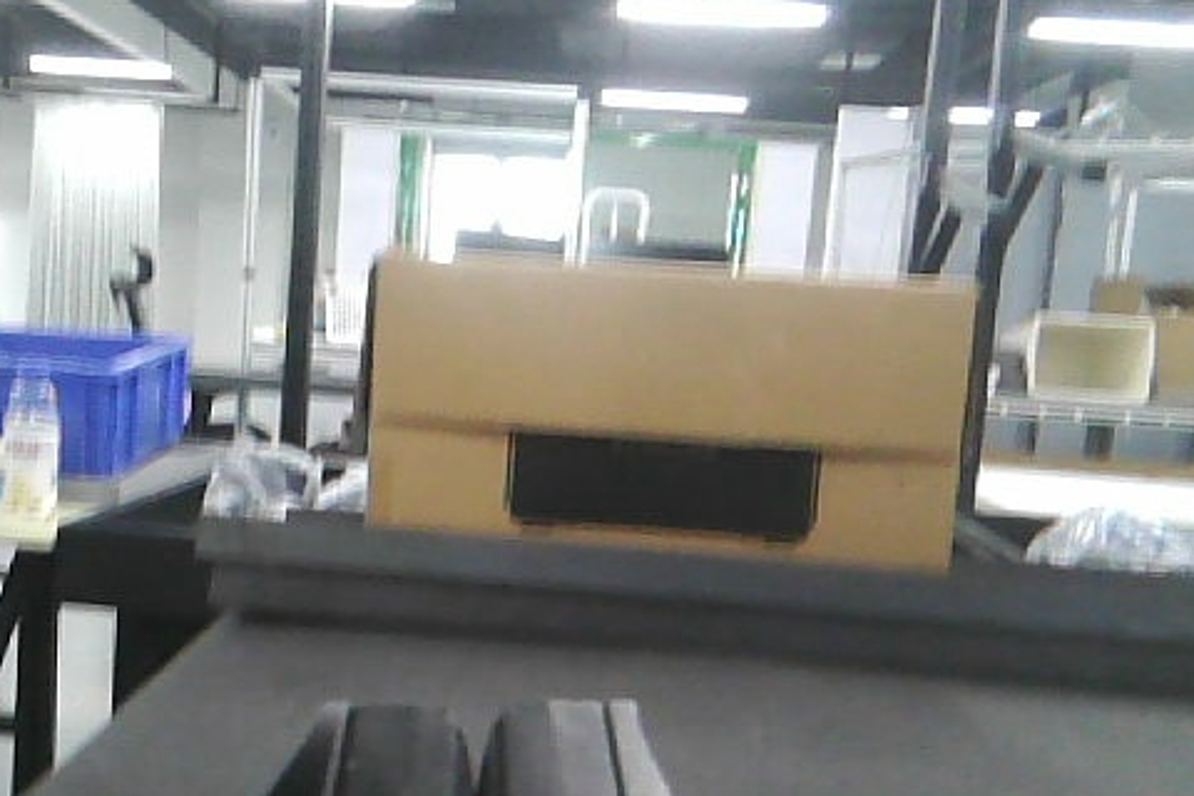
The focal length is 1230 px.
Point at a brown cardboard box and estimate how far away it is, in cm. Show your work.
Location: (834, 381)
Edges: (373, 386), (959, 425)
Size in pixels = sqrt((959 - 373)**2 + (425 - 386)**2) = 587 px
Actual size ~ 45.9 cm
Depth = focal length * actual size / size in pixels = 1230 * 45.9 / 587 = 96.2 cm
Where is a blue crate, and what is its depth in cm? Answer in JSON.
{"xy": [120, 381], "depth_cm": 162.8}
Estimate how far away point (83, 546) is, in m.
1.39
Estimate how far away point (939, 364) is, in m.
0.94
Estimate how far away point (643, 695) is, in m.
0.85
